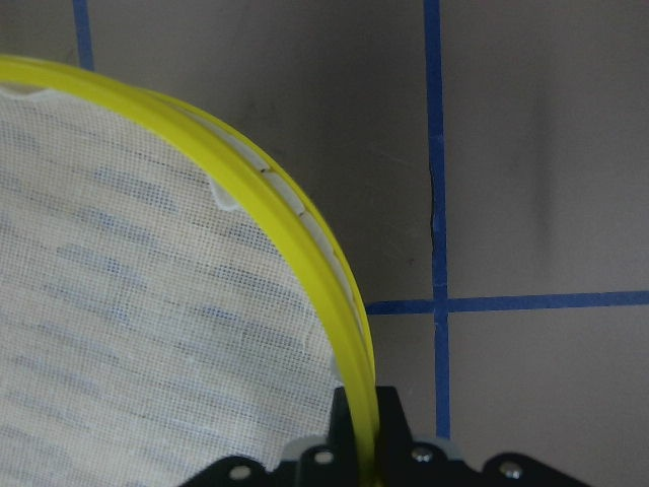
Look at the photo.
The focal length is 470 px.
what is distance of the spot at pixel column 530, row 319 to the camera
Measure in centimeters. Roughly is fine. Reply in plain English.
From the viewpoint of this photo, the spot at pixel column 530, row 319 is 33 cm away.

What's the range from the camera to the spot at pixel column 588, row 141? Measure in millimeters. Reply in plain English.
The spot at pixel column 588, row 141 is at a depth of 309 mm.

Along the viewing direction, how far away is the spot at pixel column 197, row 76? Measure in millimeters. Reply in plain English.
From the lens, the spot at pixel column 197, row 76 is about 321 mm away.

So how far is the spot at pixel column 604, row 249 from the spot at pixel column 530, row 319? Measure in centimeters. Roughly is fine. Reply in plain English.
The direct distance between the spot at pixel column 604, row 249 and the spot at pixel column 530, row 319 works out to 7 cm.

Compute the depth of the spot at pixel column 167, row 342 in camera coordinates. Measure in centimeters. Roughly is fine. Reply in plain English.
From the viewpoint of this photo, the spot at pixel column 167, row 342 is 16 cm away.

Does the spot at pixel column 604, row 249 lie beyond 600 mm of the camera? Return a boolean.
False

